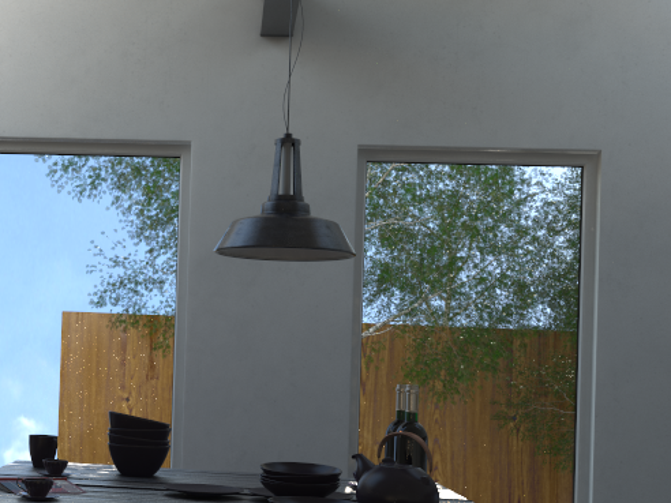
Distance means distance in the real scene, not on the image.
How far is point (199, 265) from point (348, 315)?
0.65 meters

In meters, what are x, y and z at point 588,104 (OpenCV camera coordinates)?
(1.01, -0.59, 5.28)

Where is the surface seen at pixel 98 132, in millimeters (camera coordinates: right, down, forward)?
(-1000, -515, 5092)

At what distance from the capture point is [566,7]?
17.4 feet

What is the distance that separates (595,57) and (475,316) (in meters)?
1.17

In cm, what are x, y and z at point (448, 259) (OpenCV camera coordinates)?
(46, 4, 525)

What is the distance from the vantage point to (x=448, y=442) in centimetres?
517

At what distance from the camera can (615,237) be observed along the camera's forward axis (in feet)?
17.2

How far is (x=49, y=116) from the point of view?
200 inches

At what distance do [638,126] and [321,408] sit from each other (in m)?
1.74

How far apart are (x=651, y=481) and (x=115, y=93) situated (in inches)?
107

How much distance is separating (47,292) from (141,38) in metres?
1.17

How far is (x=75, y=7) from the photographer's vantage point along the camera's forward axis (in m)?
5.14

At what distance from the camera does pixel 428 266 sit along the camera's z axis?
17.2 feet

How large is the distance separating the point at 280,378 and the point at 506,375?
0.94 m

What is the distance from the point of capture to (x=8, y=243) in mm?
5104

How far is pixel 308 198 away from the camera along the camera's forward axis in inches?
202

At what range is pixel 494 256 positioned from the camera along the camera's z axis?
207 inches
